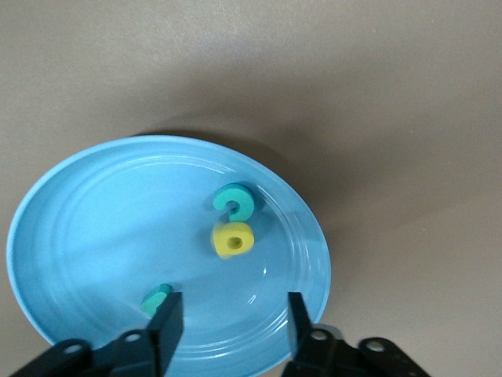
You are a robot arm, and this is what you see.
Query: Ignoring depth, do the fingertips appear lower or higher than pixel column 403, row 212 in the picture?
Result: lower
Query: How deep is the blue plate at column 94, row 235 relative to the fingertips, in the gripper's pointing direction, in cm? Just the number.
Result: 3
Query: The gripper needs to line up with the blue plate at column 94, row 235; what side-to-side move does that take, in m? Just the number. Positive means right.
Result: -0.09
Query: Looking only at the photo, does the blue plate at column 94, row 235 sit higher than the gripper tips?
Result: yes
